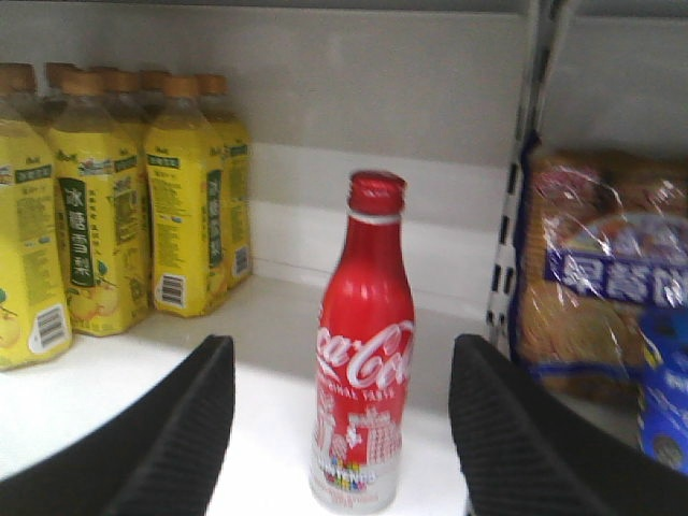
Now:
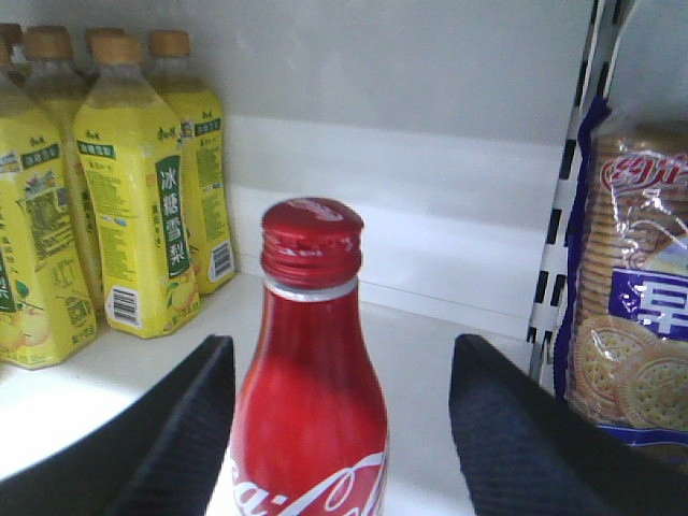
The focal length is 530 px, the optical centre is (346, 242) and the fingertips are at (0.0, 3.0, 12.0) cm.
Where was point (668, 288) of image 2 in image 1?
[582, 260]
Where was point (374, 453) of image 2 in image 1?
[409, 320]
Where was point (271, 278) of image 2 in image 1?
[354, 209]
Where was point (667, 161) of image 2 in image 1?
[577, 173]
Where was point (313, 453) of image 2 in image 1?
[376, 315]
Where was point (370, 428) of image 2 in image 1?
[407, 305]
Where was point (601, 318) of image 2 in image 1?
[539, 286]
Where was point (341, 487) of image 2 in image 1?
[392, 337]
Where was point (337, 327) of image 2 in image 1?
[390, 241]
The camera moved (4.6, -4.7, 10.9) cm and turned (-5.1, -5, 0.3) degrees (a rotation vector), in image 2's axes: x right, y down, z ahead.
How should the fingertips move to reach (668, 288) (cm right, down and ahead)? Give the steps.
In image 1: (582, 260)
Lens distortion: small
Without the rotation = (582, 260) rotated by (5.1, 5, -0.3) degrees = (640, 211)
Disparity in y = 211 - 288 = -77 px
Pixels from centre = 211 - 242 = -31 px
Depth = (focal length · move down - pixels from centre · move ahead) / disparity = (530 · (-4.7) - (-31) · 10.9) / (-77) = (-2491 - (-337.9)) / (-77) = -2153.1 / (-77) = 28.0 cm
Right of the camera ≈ 16.8 cm
Down from the camera ≈ 2.4 cm
Offset = (right, down, depth) - fingertips = (16.8, 2.4, 28.0) - (0.0, 3.0, 12.0) = (16.8, -0.6, 16.0) cm
Would the fingertips close on that exact spot? no
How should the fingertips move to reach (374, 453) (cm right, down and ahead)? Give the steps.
In image 1: (409, 320)
Lens distortion: small
Without the rotation = (409, 320) rotated by (5.1, 5, -0.3) degrees = (456, 273)
Disparity in y = 273 - 453 = -180 px
Pixels from centre = 273 - 242 = 31 px
Depth = (focal length · move down - pixels from centre · move ahead) / disparity = (530 · (-4.7) - 31 · 10.9) / (-180) = (-2491 - 337.9) / (-180) = -2828.9 / (-180) = 15.7 cm
Right of the camera = (x - centre x) · depth / focal length = (374 - 346) · 15.7 / 530 = 0.8 cm
Down from the camera = (y - centre y) · depth / focal length = (453 - 242) · 15.7 / 530 = 6.3 cm
Offset = (right, down, depth) - fingertips = (0.8, 6.3, 15.7) - (0.0, 3.0, 12.0) = (0.8, 3.3, 3.7) cm
Would the fingertips close on that exact spot? no
